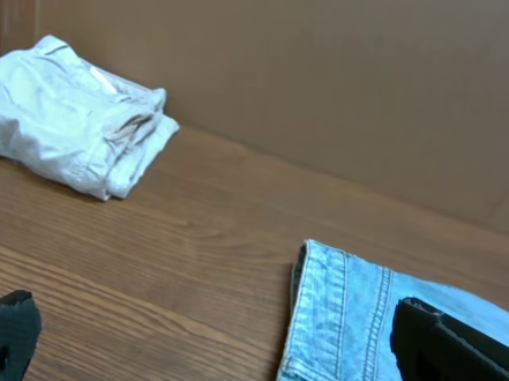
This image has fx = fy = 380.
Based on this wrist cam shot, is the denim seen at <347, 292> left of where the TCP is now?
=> no
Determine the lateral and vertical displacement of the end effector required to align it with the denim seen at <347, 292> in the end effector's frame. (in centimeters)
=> 11.4 cm right, 16.0 cm down
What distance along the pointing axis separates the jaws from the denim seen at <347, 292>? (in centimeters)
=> 17.9 cm
